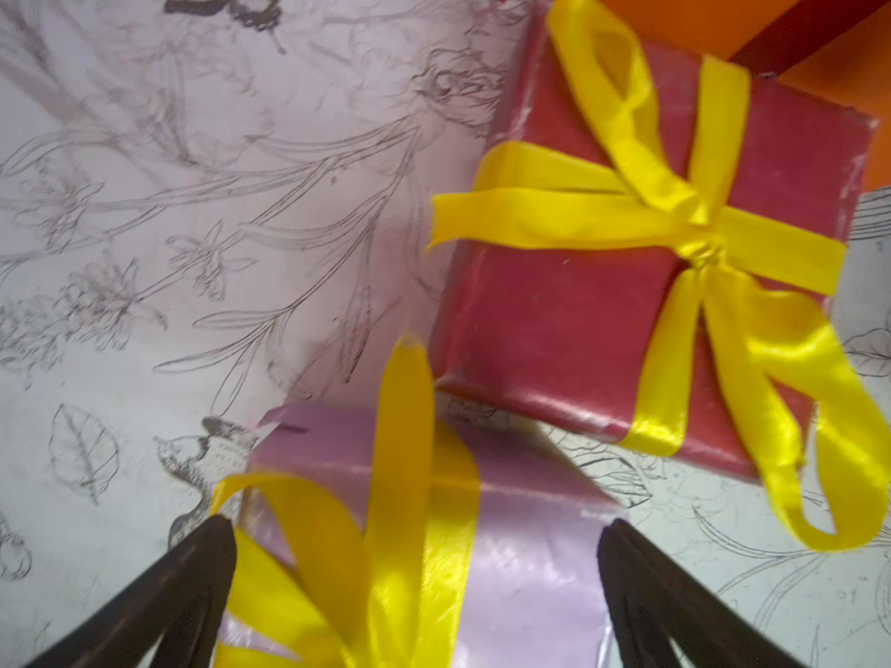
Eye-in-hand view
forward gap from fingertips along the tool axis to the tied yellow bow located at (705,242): 5.8 cm
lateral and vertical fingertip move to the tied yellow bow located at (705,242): 9.4 cm to the right and 5.6 cm up
